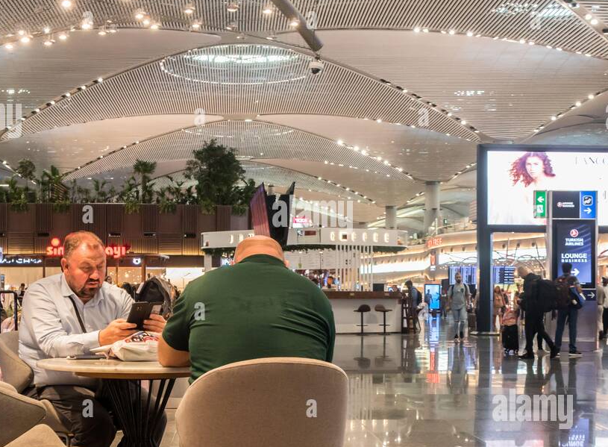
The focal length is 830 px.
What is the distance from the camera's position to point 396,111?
27.9 metres

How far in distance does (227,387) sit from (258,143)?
34855 millimetres

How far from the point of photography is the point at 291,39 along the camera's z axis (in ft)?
72.1

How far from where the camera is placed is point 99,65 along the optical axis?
22973 millimetres

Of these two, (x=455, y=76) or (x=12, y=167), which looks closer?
(x=455, y=76)

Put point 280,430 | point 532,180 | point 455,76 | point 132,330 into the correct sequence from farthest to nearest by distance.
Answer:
point 455,76 → point 532,180 → point 132,330 → point 280,430

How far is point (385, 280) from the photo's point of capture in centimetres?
5383

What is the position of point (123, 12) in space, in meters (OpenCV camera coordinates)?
(-3.97, -4.63, 18.53)

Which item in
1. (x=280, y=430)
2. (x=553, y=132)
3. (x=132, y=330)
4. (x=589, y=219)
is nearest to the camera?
(x=280, y=430)

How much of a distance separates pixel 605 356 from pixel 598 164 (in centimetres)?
638

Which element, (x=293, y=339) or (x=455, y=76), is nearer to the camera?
(x=293, y=339)

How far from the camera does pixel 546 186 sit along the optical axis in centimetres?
1797

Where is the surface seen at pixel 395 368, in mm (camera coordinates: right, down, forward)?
(1196, 1902, 10894)

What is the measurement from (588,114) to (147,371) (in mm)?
28220

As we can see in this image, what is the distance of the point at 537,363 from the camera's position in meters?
11.6

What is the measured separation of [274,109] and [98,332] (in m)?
26.6

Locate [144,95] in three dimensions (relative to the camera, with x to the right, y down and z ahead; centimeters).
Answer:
(-512, -411, 2696)

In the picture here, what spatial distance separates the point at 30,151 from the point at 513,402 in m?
30.2

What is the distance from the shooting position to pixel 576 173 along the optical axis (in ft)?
59.1

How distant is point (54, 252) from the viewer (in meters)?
23.8

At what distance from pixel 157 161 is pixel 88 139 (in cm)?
721

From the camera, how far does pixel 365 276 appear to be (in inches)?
837

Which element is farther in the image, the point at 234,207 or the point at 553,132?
the point at 553,132
